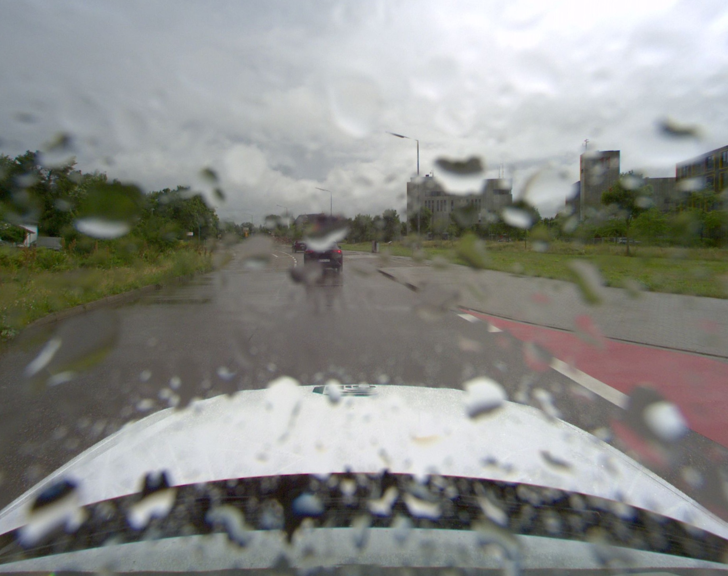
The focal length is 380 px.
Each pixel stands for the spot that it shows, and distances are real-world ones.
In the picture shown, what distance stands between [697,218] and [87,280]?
4620cm

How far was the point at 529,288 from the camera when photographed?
10.7 meters

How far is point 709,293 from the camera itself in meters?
9.40

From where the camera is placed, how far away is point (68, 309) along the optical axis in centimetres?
801

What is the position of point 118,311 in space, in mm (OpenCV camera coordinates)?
(-6873, 647, 10469)

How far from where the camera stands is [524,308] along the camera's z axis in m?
8.36

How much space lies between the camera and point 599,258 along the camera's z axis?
2565 centimetres

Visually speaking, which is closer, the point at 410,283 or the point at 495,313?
the point at 495,313

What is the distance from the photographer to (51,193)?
70.6 m

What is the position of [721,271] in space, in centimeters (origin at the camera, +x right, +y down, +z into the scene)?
(1376, -73, 1591)

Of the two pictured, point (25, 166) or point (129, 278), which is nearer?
point (129, 278)

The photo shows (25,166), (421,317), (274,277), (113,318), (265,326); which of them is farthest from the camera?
(25,166)

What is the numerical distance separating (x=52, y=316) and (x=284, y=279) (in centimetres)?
929

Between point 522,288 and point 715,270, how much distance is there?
11.3m

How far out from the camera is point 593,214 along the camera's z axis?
66.6m

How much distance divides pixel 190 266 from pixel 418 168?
1717cm

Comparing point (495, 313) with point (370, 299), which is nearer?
point (495, 313)

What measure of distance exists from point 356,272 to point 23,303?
1143 cm

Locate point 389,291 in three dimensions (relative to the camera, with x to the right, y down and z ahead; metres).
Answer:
(0.68, 0.05, 11.06)

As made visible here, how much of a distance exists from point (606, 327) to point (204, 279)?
1778cm

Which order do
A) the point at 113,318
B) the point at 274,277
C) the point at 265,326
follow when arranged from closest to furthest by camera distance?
the point at 265,326, the point at 113,318, the point at 274,277

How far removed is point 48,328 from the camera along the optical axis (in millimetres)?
7323

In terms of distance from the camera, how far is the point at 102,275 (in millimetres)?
12139
